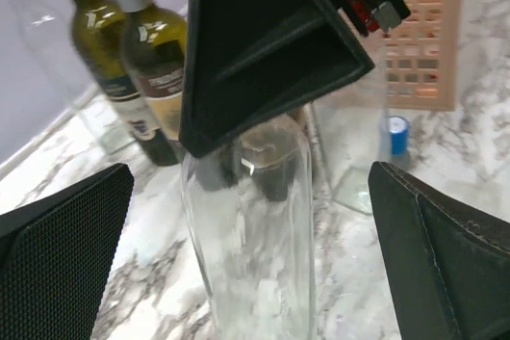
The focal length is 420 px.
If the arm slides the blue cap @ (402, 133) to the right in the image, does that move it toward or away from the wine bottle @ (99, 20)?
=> away from
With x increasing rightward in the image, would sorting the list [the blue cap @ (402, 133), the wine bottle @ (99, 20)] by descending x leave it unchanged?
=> yes
